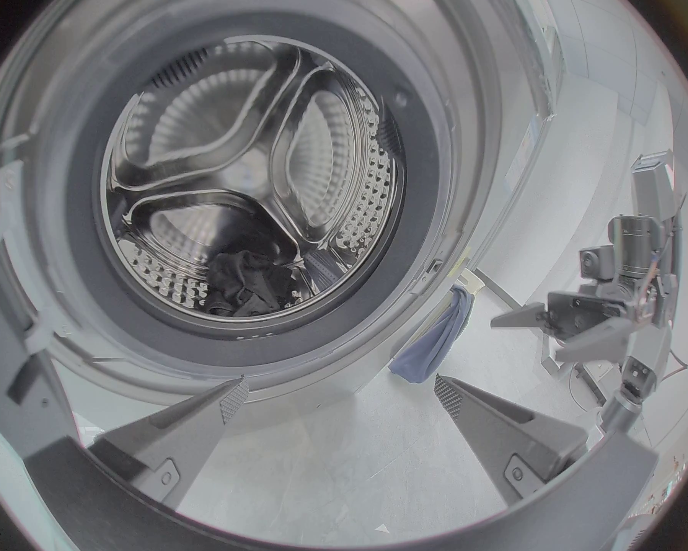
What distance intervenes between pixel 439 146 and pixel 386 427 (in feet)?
2.10

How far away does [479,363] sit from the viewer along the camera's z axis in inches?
33.77

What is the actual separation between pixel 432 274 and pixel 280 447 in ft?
1.60

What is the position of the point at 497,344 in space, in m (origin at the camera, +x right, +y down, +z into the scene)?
(1.019, 0.451, 1.077)

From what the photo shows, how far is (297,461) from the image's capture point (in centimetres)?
33.8

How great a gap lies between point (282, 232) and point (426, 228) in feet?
1.08

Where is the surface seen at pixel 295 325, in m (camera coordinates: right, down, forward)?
(-0.068, 0.071, 0.271)

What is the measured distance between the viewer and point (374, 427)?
18.45 inches

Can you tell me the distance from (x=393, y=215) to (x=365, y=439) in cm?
54.8

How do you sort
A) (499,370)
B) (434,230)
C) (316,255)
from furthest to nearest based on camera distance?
(499,370)
(316,255)
(434,230)

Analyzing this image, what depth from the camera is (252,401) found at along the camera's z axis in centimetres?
24.3

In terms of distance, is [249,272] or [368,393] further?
[368,393]

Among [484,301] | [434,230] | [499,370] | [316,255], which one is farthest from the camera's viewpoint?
[484,301]

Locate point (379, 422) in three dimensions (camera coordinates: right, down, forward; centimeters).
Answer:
(10.5, 42.3, 48.4)

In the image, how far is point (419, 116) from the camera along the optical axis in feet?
0.37

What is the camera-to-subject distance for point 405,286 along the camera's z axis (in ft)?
0.78

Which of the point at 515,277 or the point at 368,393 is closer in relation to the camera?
the point at 368,393

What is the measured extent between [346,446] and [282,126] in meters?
0.71

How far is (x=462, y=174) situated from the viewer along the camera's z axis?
0.552ft

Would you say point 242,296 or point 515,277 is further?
point 515,277

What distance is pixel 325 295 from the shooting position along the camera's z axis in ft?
0.97

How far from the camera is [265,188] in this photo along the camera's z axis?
0.34 metres

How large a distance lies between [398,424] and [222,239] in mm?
677
